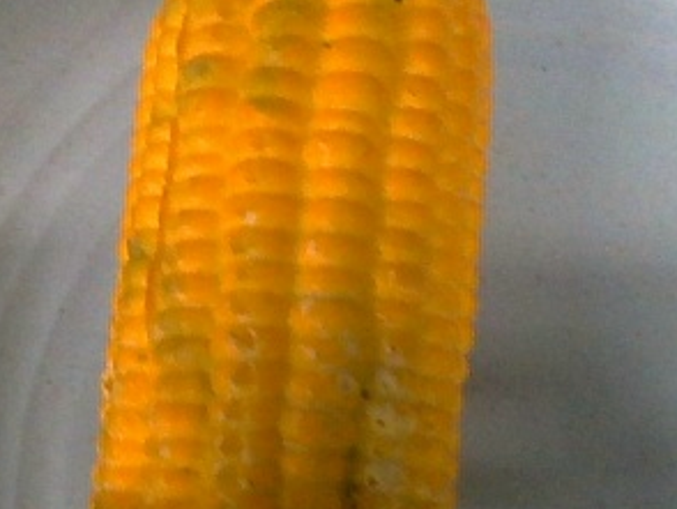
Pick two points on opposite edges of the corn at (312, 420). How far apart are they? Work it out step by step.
Physical size ~ 4.4 cm
Endpoints: (103, 397), (460, 437)
Apparent size = sqrt((460 - 103)**2 + (437 - 397)**2) = 359 px
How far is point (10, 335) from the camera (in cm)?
15.2
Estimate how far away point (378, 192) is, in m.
0.107
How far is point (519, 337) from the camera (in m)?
0.147
